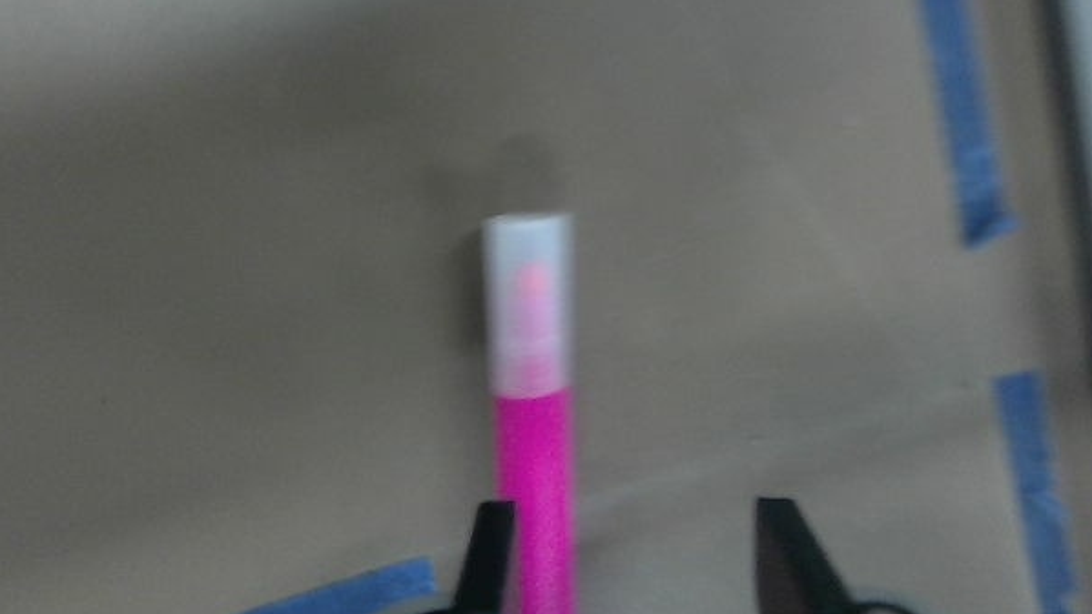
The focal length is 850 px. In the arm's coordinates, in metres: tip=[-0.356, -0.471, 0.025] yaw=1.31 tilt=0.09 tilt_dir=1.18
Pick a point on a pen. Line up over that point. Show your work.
Pen: at (535, 441)
Spot straight below the gripper: (613, 478)
Error right in the picture ≈ -0.017 m
Error up in the picture ≈ 0.013 m
Picture right, in the arm's axes = (cos(yaw), sin(yaw)) = (cos(1.31), sin(1.31)) = (0.258, 0.966)
Picture up, in the arm's axes = (-sin(yaw), cos(yaw)) = (-0.966, 0.258)
Move = error right · picture right + error up · picture up = -0.017 · (0.258, 0.966) + 0.013 · (-0.966, 0.258) = (-0.017, -0.013) m
New position = tip + move = (-0.356, -0.471) + (-0.017, -0.013) = (-0.373, -0.484) m
Distance to move = √((-0.017)² + (-0.013)²) = 0.021 m
Lined up before the move (within 0.02 m)? 0.021 ≥ 0.02, so no
